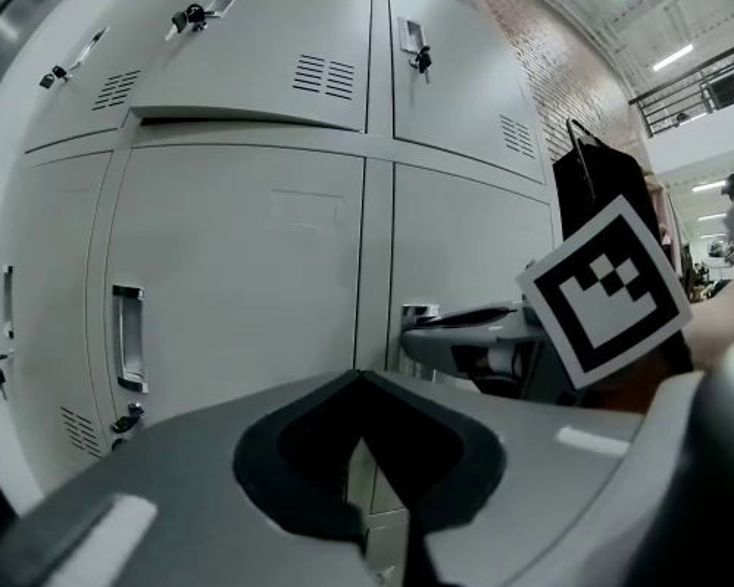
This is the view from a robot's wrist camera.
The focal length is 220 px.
Which object lies further away from the lens, the point at column 171, row 336 or the point at column 524, row 193?
Answer:
the point at column 524, row 193
Measure the straight-line distance from the point at column 244, row 368 to the point at column 419, row 386. A rough figure will do.
Answer:
162 mm
Nearer to camera: the point at column 434, row 284, or the point at column 419, row 386?
Answer:
the point at column 419, row 386
